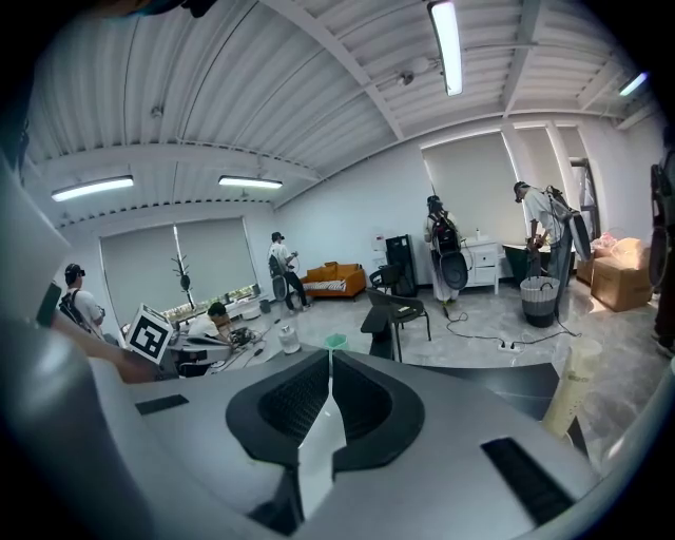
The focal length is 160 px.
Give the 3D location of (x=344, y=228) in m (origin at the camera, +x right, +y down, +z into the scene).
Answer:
(0.216, -0.894, 3.319)

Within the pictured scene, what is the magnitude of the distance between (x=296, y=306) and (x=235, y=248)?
2.114 metres

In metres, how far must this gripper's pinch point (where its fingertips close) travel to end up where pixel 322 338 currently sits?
2.064

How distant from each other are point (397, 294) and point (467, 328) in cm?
136.8

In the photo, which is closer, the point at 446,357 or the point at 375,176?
the point at 446,357

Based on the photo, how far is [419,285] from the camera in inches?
108.45

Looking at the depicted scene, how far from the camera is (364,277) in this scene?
3309 mm

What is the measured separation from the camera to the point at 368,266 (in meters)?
3.236

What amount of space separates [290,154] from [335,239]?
1.922m

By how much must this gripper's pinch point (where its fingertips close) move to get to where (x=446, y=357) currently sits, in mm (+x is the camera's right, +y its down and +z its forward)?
(982, 700, 1006)

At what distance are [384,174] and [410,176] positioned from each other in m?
0.487

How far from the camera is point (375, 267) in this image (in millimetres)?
2887

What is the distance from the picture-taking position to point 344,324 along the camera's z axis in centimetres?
221.1

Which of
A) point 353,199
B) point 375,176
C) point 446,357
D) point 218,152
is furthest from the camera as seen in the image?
point 353,199

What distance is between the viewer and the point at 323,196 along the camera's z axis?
11.218 ft

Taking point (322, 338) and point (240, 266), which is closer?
point (322, 338)

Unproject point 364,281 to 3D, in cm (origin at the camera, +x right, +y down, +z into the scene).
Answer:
(63.4, 22.7, 330.2)

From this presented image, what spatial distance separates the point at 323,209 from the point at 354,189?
863 mm

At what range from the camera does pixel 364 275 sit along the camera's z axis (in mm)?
3311

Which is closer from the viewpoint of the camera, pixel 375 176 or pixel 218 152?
pixel 218 152

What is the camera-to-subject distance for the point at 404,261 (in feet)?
8.080

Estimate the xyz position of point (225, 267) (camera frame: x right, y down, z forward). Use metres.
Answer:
(-2.607, -0.070, 3.385)

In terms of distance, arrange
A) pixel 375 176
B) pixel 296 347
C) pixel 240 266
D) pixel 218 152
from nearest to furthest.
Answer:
pixel 296 347 → pixel 218 152 → pixel 375 176 → pixel 240 266

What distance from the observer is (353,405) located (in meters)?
0.090

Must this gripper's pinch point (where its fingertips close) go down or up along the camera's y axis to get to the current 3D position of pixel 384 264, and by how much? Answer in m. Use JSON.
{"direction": "up", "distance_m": 0.161}

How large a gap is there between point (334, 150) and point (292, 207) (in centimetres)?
190.5

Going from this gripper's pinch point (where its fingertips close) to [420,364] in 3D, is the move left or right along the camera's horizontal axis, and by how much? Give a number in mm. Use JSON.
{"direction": "right", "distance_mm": 739}
